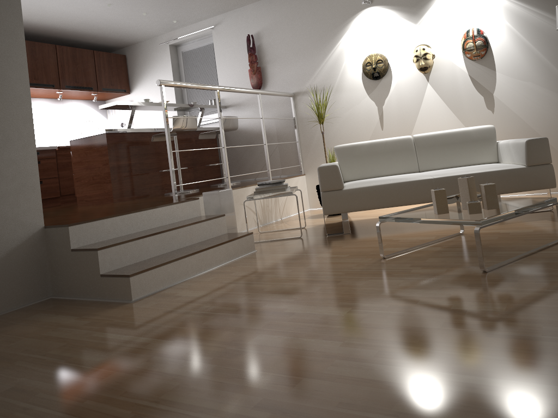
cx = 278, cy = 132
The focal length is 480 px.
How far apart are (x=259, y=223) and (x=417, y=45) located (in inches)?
102

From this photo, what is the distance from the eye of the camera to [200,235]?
3534 millimetres

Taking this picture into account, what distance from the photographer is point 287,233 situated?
4.32 m

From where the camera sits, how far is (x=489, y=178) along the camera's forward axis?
12.0 ft

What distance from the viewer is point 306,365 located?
155 centimetres

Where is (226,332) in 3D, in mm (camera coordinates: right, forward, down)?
(-216, 1959, 820)

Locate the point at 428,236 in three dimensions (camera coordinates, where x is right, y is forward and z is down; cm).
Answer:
(105, 336, 73)

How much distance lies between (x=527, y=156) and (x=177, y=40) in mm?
5115

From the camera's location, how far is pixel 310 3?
5945 mm

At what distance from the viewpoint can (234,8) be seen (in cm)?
653

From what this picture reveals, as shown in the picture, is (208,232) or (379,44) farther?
(379,44)

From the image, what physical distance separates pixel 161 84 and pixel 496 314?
10.4 ft

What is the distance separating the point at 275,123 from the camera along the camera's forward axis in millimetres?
6249

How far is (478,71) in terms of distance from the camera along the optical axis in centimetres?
494

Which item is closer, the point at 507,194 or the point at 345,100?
the point at 507,194

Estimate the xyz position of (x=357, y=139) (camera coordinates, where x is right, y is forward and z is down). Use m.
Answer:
(0.93, 5.65, 0.08)

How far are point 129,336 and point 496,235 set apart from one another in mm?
2303

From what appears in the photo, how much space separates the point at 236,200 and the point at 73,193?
3001mm

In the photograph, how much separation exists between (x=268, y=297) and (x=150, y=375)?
840 mm

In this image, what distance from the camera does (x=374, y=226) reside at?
4.10 metres

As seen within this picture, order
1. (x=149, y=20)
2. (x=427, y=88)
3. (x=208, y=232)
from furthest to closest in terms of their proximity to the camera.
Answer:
(x=149, y=20) → (x=427, y=88) → (x=208, y=232)

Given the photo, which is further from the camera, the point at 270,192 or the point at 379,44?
the point at 379,44

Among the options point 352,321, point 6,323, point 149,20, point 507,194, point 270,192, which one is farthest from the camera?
point 149,20
